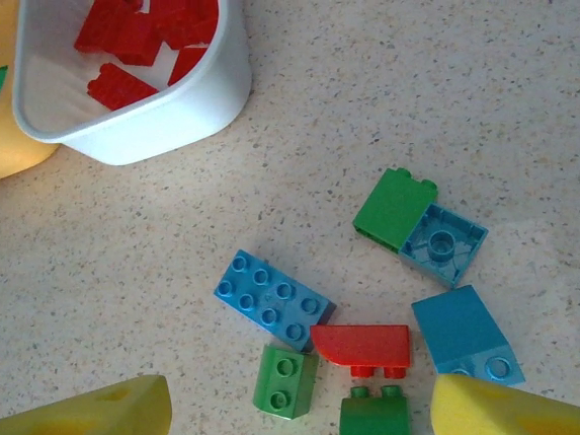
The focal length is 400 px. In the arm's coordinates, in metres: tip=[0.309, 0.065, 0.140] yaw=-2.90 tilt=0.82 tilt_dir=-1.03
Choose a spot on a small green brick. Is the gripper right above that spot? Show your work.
Small green brick: at (286, 372)
Spot straight below the gripper: (373, 384)
Gap right in the image: about -0.039 m
Gap up in the image: about 0.006 m
Image right, in the arm's axes = (cos(yaw), sin(yaw)) = (cos(-2.90), sin(-2.90)) = (-0.971, -0.239)
Image up, in the arm's axes = (-sin(yaw), cos(yaw)) = (0.239, -0.971)
Move = gap right * image right + gap up * image up = -0.039 * (-0.971, -0.239) + 0.006 * (0.239, -0.971) = (0.039, 0.003) m
Goal = tip + move = (0.309, 0.065) + (0.039, 0.003) = (0.348, 0.068) m
Length of the move = sqrt(0.039^2 + 0.003^2) = 0.039 m
Lined up (within 0.02 m)? 0.039 >= 0.02, so no
